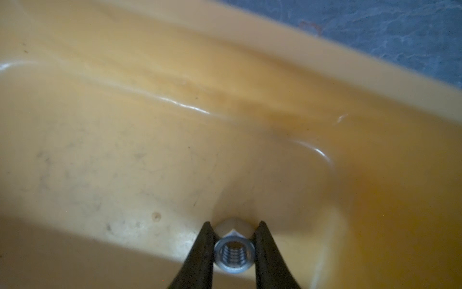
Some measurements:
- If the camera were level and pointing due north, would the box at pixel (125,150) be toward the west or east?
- west
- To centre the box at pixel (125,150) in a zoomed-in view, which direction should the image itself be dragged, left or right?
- right
